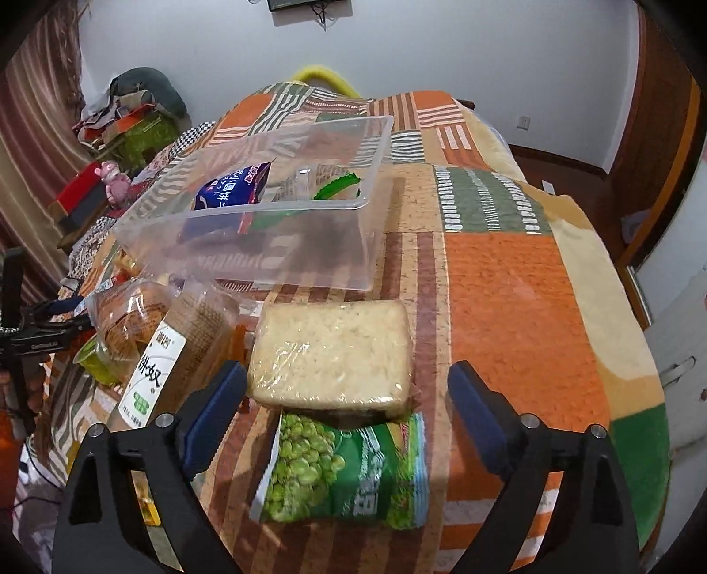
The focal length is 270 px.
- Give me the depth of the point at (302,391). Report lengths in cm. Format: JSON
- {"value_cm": 10.7}
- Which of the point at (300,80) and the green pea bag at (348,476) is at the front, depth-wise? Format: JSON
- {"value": "green pea bag at (348,476)"}
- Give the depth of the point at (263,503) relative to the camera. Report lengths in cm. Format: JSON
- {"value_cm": 7.7}
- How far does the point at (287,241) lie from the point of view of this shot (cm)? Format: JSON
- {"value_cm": 15.8}
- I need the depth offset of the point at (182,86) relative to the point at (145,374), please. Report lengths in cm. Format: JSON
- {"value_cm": 99.6}
